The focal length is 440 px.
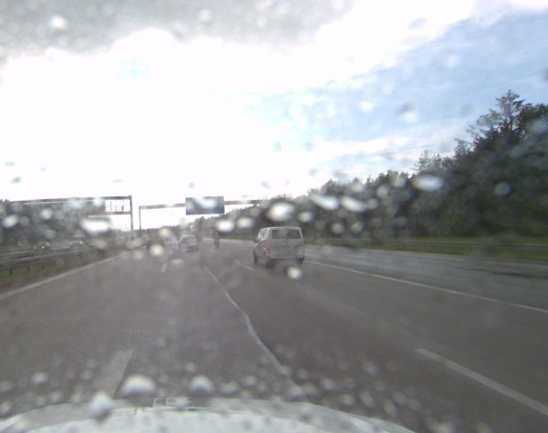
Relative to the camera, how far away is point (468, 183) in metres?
48.1

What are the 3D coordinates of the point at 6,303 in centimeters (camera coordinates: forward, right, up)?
(896, -614, -197)

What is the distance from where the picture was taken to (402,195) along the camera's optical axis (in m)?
73.3

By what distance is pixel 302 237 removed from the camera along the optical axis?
64.0ft

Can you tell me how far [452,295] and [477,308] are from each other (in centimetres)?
150

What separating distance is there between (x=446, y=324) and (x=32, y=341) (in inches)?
250

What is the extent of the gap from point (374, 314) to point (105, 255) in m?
26.1

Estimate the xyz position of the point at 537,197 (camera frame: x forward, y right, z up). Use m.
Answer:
(45.95, 22.34, 1.54)

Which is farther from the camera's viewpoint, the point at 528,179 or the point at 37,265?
the point at 528,179

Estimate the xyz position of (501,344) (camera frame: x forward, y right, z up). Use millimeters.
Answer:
(6521, 2806, -1659)

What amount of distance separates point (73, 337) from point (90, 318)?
160cm

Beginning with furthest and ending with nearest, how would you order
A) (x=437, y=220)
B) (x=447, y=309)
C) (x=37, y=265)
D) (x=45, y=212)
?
(x=45, y=212), (x=437, y=220), (x=37, y=265), (x=447, y=309)

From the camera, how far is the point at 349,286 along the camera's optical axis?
512 inches

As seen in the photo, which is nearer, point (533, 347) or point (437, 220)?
point (533, 347)

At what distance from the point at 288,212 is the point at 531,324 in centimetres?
1212

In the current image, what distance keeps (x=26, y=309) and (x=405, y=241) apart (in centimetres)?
3371

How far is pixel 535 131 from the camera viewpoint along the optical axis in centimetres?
4738

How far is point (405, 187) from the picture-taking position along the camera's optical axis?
7322 centimetres

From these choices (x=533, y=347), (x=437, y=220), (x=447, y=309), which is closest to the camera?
(x=533, y=347)

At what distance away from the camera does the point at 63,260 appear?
74.6 ft

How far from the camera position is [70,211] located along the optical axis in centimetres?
6791

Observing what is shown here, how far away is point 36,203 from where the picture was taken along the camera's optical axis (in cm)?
6673

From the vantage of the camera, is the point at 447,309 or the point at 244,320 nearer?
the point at 244,320
